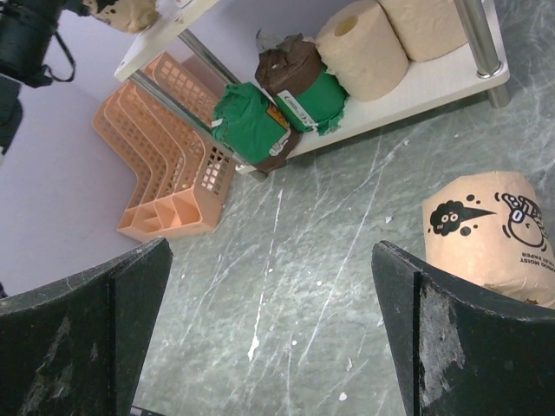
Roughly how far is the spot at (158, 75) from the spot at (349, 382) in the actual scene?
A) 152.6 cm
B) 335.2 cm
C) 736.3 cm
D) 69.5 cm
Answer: D) 69.5 cm
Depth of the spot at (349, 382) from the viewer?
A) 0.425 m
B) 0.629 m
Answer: A) 0.425 m
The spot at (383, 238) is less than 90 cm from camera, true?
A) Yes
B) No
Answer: A) Yes
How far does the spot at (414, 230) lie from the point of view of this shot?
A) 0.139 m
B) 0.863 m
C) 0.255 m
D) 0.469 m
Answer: D) 0.469 m
